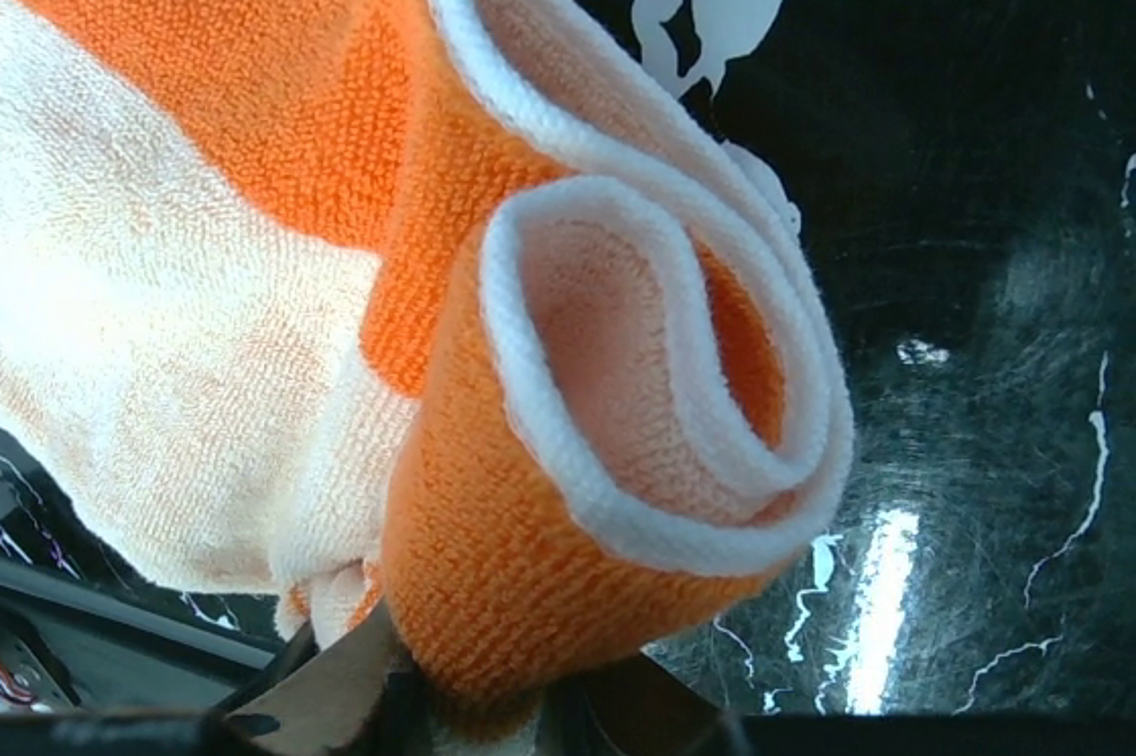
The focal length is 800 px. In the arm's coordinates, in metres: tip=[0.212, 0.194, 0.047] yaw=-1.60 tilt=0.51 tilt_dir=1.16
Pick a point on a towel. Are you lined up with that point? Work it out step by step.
Towel: at (529, 330)
Spot straight below the gripper: (568, 455)
Error right in the picture: about 0.019 m (as if seen from straight overhead; perspective puts the point's pixel left of the landing spot)
Error up in the picture: about 0.070 m
Picture right, in the arm's axes = (cos(yaw), sin(yaw)) = (cos(-1.60), sin(-1.60)) = (-0.029, -1.000)
Picture up, in the arm's axes = (-sin(yaw), cos(yaw)) = (1.000, -0.029)
Move = error right * picture right + error up * picture up = 0.019 * (-0.029, -1.000) + 0.070 * (1.000, -0.029) = (0.069, -0.021) m
New position = tip + move = (0.212, 0.194) + (0.069, -0.021) = (0.281, 0.173) m
Length of the move = sqrt(0.069^2 + (-0.021)^2) = 0.072 m
Lined up (within 0.02 m)? 0.072 >= 0.02, so no
